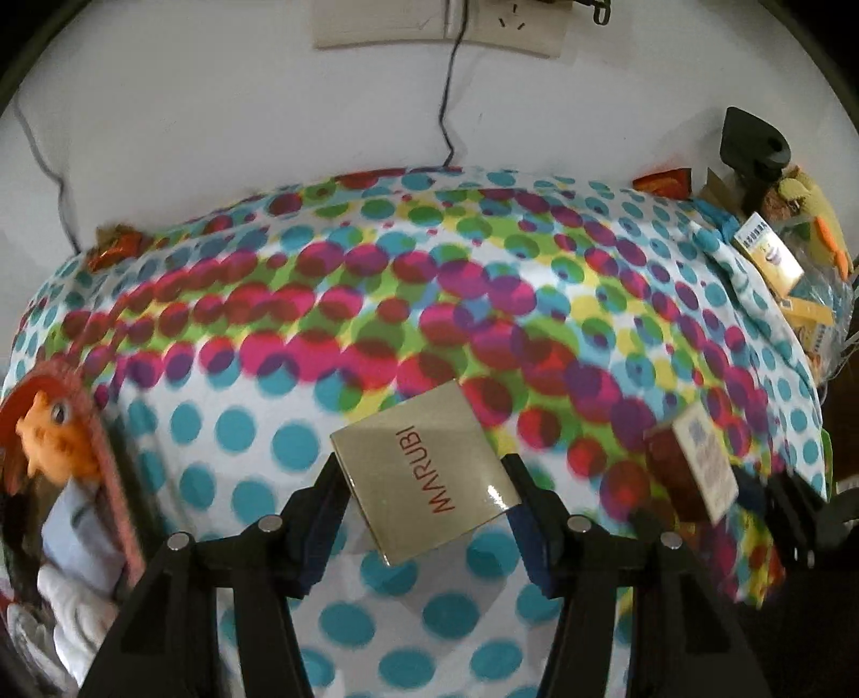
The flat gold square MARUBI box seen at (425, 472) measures 43 mm across.
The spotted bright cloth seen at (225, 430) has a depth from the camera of 145 mm.
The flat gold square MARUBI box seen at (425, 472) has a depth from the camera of 89 mm.
